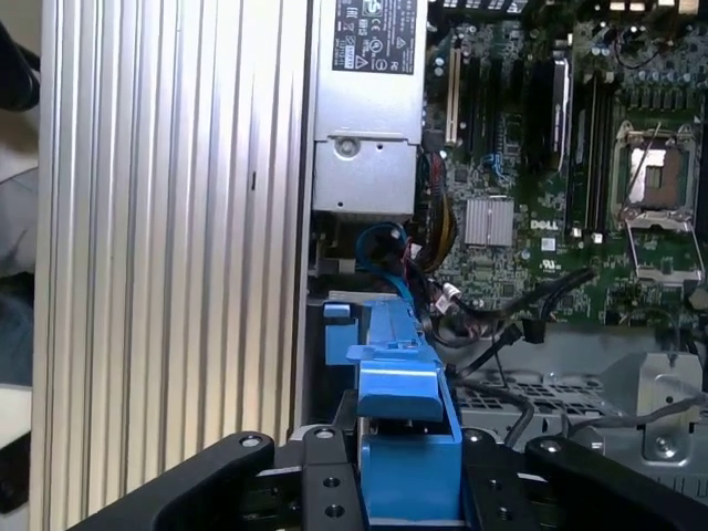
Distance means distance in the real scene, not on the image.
- the spot at (477, 278) → the spot at (569, 188) length: 119 mm
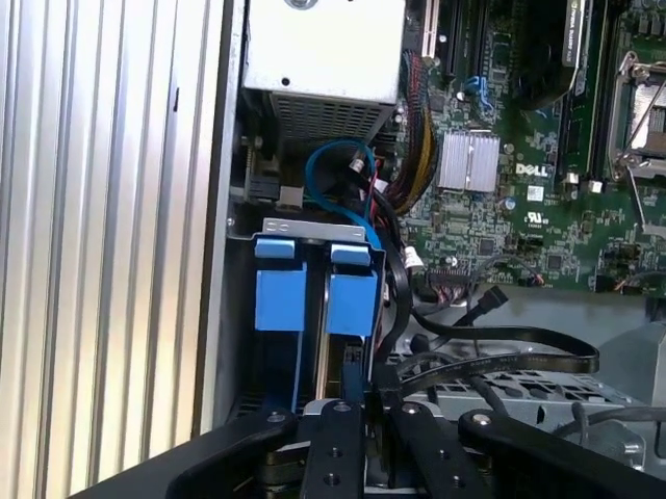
- the spot at (424, 345) → the spot at (73, 338) length: 267 mm
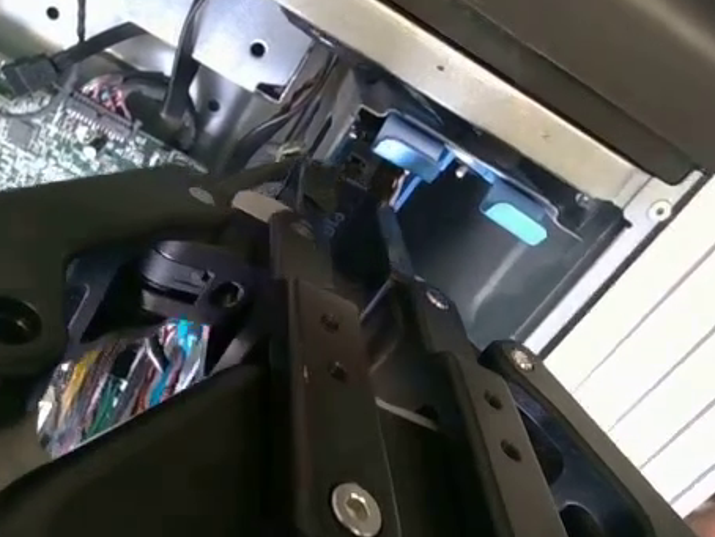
- the spot at (569, 481) → the spot at (93, 367) length: 209 mm
